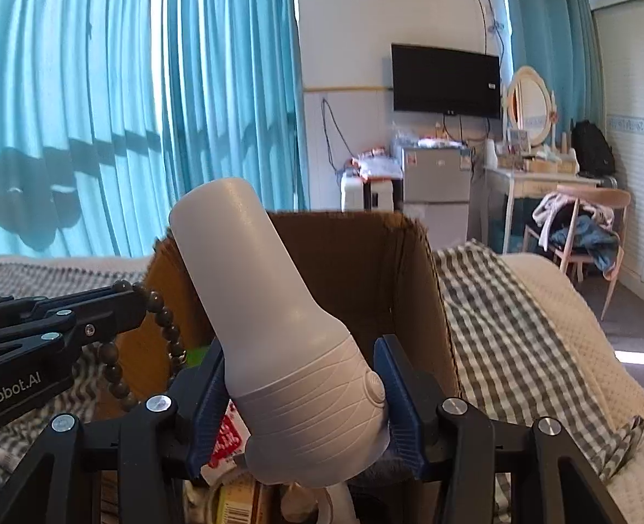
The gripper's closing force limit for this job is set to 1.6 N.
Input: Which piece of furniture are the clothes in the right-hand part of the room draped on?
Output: The clothes are draped on a pink chair.
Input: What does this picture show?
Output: A black two-fingered gripper holds a pale, rounded object with a textured band over an open cardboard box in a room with blue curtains.
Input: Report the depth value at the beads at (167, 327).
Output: roughly 16.9 centimeters
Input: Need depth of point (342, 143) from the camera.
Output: roughly 201.8 centimeters
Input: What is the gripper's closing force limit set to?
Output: 1.6 N
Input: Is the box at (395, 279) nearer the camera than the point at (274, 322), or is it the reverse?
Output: the point at (274, 322)
